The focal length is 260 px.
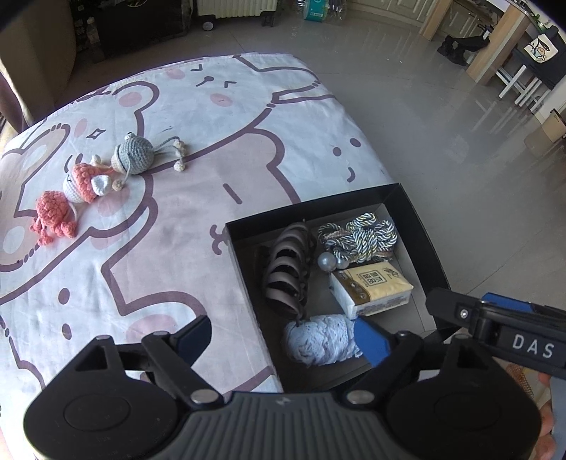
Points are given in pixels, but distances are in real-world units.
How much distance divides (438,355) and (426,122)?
2.924 ft

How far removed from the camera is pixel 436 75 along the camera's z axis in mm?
898

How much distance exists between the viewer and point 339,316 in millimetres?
240

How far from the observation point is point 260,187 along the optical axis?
1.018 ft

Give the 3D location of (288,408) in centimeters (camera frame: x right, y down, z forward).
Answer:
(0.2, 3.6, 5.6)

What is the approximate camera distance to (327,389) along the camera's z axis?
0.237 m

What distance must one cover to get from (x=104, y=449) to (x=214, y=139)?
0.362 m

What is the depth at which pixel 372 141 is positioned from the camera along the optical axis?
1.998ft

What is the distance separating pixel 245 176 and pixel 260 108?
14.2 centimetres

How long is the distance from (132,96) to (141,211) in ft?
0.863

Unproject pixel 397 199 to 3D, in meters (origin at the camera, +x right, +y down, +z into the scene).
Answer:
(0.131, -0.066, 0.271)

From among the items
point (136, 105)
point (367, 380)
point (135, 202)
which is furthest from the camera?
point (136, 105)

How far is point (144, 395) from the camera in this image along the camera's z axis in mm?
56

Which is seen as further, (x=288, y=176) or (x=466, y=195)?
(x=466, y=195)

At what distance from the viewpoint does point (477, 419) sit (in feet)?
0.135

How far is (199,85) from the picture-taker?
374 mm

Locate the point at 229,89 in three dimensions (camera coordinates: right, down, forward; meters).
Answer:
(-0.088, -0.285, 0.376)

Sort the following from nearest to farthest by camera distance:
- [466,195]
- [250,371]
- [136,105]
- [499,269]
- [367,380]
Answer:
[367,380], [250,371], [136,105], [499,269], [466,195]

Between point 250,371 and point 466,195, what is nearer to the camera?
point 250,371

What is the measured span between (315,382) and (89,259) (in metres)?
0.288

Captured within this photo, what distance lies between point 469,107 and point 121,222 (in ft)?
4.523

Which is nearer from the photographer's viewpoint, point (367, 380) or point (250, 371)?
point (367, 380)

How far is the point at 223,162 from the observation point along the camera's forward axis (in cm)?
31.7
